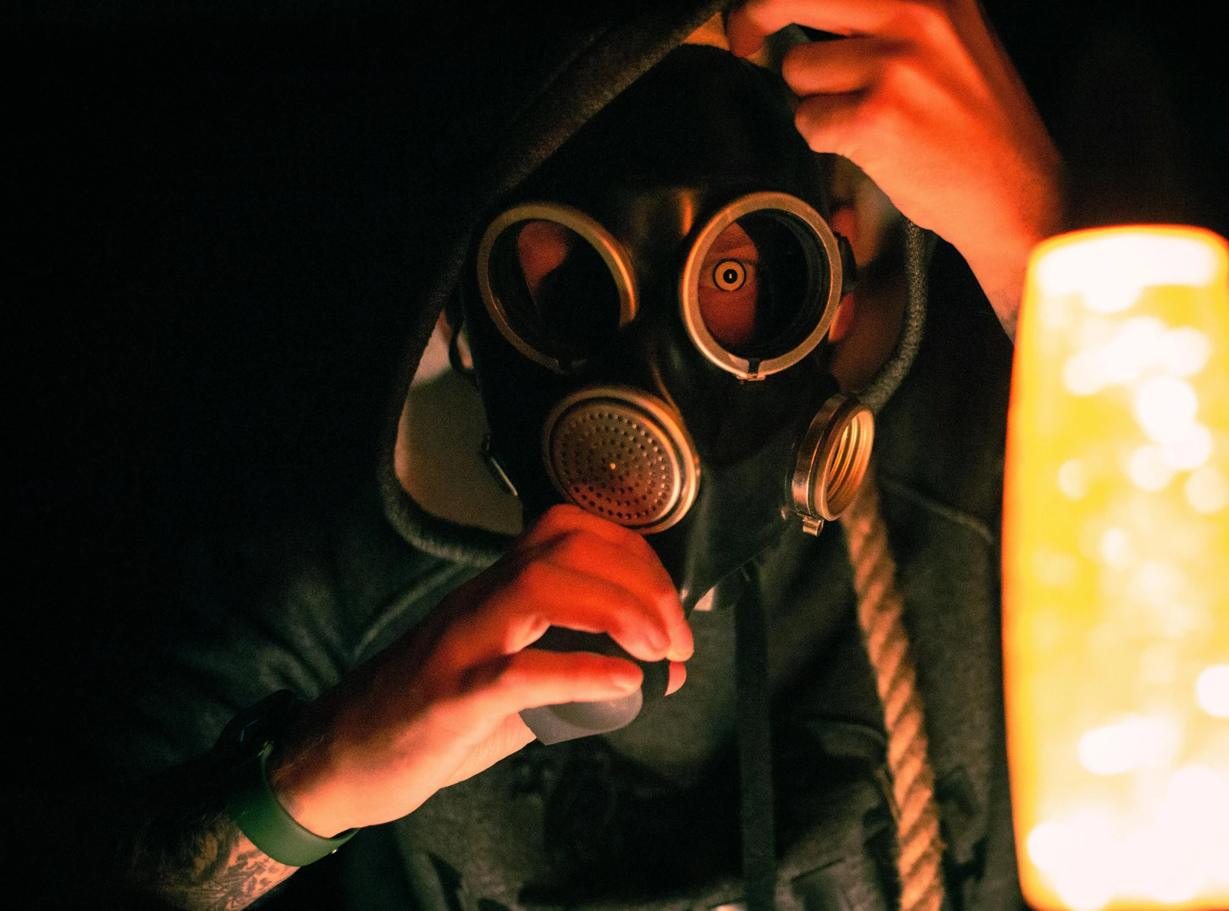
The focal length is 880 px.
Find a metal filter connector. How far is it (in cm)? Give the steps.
Pixel: (832, 461)
Edges: (808, 532), (853, 397)
Span in pixels = √((853 − 808)² + (532 − 397)²) = 142 px
Actual span ≈ 6.1 cm
Depth = focal length × actual span ÷ span in pixels = 880 × 6.1 ÷ 142 = 37.8 cm
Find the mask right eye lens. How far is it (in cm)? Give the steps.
Pixel: (554, 284)
Edges: (505, 213), (599, 350)
Span in pixels = √((599 − 505)² + (350 − 213)²) = 166 px
Actual span ≈ 6.8 cm
Depth = focal length × actual span ÷ span in pixels = 880 × 6.8 ÷ 166 = 36.0 cm
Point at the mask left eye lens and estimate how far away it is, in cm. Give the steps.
Pixel: (761, 284)
Edges: (731, 372), (788, 195)
Span in pixels = √((788 − 731)² + (372 − 195)²) = 186 px
Actual span ≈ 7.6 cm
Depth = focal length × actual span ÷ span in pixels = 880 × 7.6 ÷ 186 = 36.0 cm
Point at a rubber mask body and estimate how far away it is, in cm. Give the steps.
Pixel: (654, 351)
Edges: (674, 52), (683, 602)
Span in pixels = √((683 − 674)² + (602 − 52)²) = 550 px
Actual span ≈ 22.2 cm
Depth = focal length × actual span ÷ span in pixels = 880 × 22.2 ÷ 550 = 35.5 cm
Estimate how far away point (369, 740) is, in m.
0.355
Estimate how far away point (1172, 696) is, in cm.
20.6
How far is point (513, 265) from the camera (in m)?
0.368
